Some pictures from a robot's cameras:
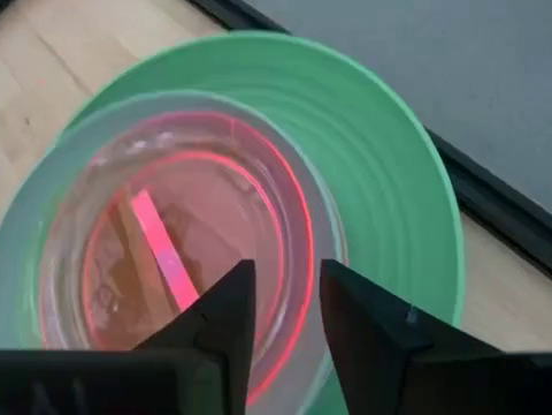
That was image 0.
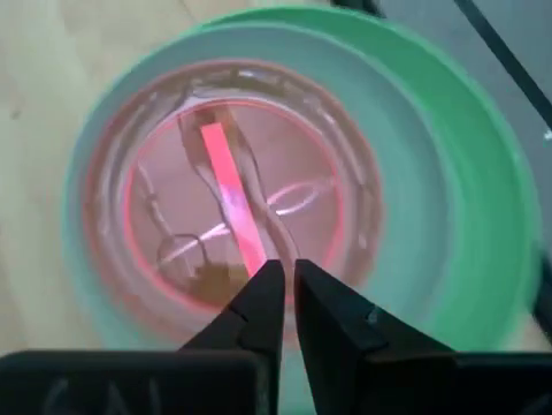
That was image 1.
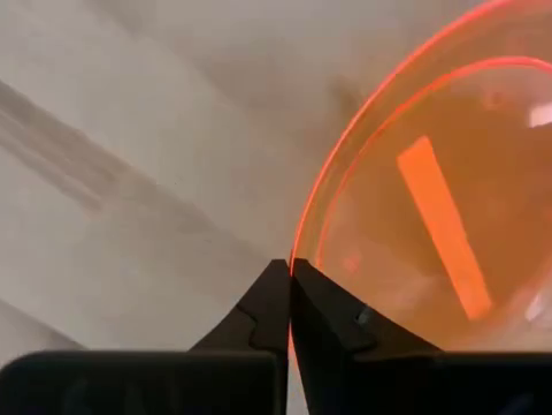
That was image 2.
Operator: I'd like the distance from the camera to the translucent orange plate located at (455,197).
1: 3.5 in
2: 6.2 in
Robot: 2: 6.2 in
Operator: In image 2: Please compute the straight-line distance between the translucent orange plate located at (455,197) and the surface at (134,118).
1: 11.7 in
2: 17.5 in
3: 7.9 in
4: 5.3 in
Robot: 4: 5.3 in
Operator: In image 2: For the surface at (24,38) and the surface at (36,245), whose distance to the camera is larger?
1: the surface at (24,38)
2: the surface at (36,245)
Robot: 2: the surface at (36,245)
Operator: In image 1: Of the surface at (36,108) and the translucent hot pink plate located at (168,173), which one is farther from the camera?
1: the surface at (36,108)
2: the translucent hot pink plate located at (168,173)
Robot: 1: the surface at (36,108)
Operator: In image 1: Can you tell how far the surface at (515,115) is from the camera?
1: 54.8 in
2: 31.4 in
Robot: 1: 54.8 in
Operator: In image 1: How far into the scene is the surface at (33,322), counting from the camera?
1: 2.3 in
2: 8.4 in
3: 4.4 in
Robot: 2: 8.4 in
